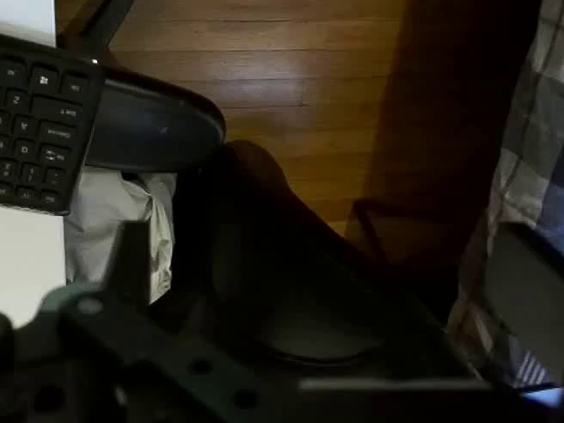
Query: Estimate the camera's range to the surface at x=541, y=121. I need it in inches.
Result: 36.8 in
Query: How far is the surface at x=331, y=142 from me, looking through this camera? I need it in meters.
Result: 1.534 m
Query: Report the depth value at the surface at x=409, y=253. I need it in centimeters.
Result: 182.5 cm
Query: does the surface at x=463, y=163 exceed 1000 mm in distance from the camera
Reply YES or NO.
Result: YES
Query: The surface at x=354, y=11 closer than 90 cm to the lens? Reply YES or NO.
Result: NO
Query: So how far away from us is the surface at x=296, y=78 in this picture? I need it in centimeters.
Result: 140.6 cm
